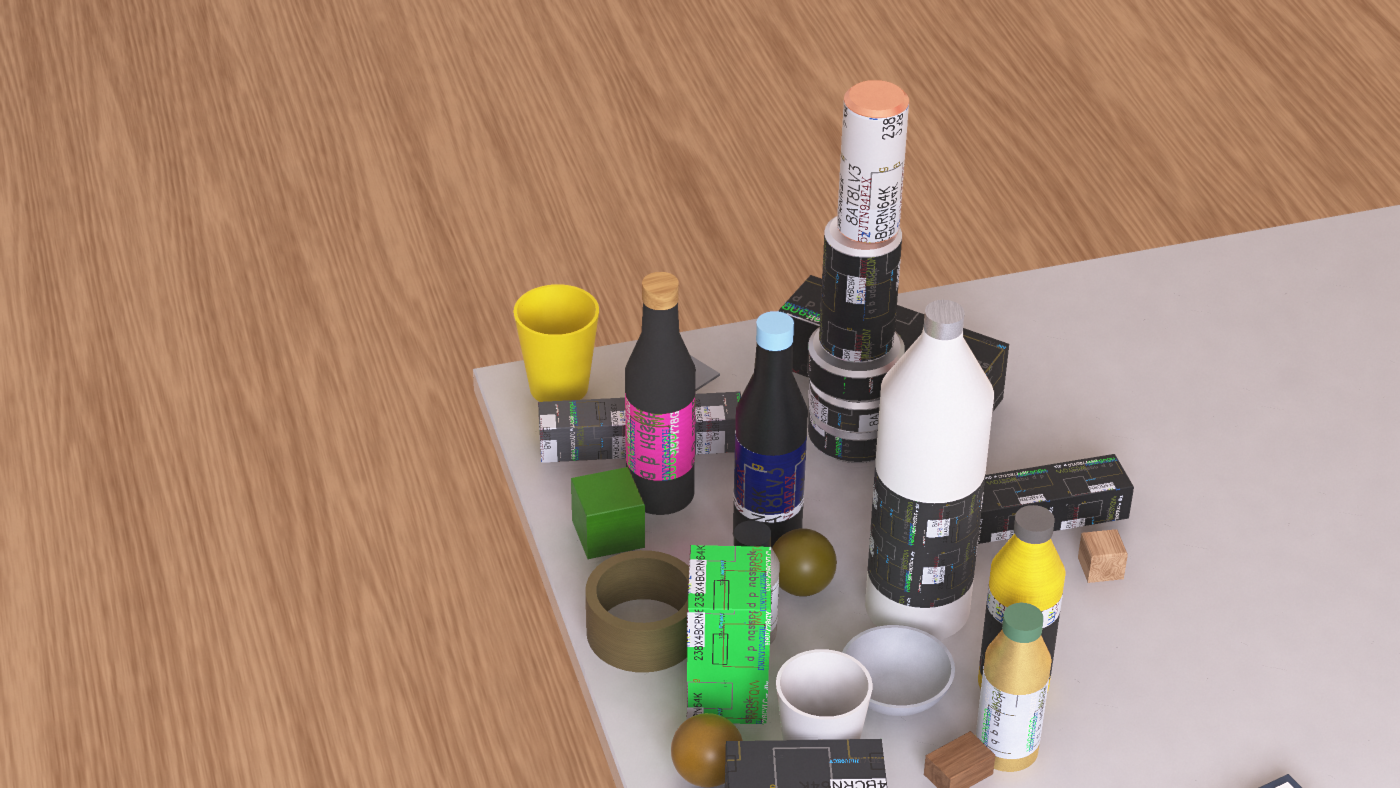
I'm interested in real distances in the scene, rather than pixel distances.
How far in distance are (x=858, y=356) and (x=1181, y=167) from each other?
223.3cm

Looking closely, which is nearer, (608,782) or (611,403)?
(611,403)

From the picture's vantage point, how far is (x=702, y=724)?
6.218 ft

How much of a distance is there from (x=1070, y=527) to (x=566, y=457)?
44.8 centimetres

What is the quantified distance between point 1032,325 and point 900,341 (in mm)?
237

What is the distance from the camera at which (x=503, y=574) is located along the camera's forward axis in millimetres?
3455

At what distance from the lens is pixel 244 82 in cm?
441.9

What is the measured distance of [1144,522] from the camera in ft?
7.08

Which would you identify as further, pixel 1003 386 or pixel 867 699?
pixel 1003 386

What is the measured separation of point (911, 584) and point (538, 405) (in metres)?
0.40

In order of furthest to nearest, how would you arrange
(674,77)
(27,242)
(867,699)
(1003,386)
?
1. (674,77)
2. (27,242)
3. (1003,386)
4. (867,699)

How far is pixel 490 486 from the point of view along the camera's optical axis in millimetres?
3596

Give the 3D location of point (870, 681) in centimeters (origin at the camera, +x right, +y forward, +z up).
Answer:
(12.9, 187.8, -21.8)

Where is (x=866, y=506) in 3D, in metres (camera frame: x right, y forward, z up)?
(0.146, 2.172, -0.099)

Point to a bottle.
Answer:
(771, 434)

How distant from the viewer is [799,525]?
2119mm

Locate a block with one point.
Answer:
(960, 763)

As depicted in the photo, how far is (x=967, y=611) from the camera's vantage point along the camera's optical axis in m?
2.06

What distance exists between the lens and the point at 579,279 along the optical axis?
3.98 m
